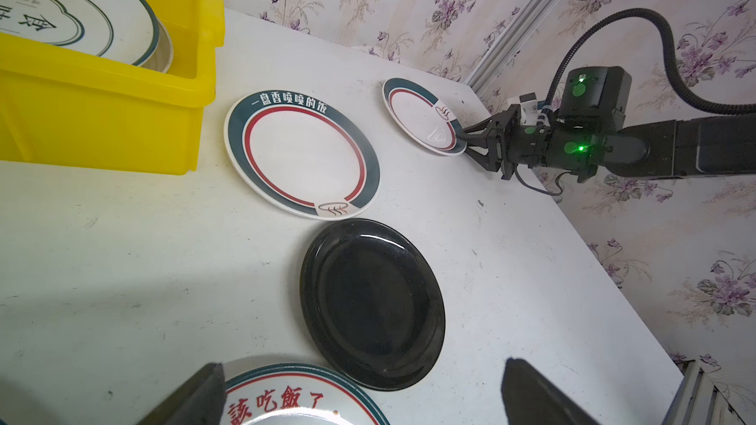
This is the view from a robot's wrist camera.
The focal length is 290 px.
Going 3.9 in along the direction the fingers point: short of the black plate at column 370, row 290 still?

Yes

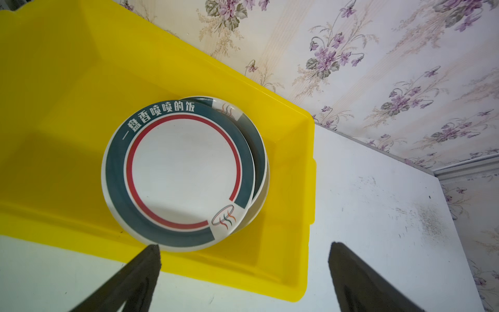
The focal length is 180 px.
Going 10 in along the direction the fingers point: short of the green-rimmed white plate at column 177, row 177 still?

No

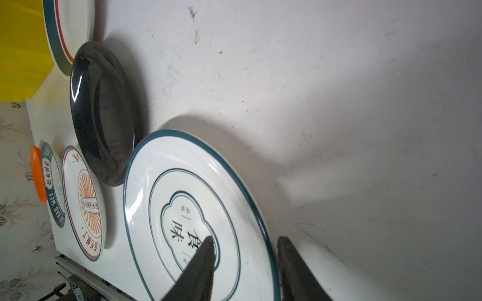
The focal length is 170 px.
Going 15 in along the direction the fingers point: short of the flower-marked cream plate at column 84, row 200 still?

No

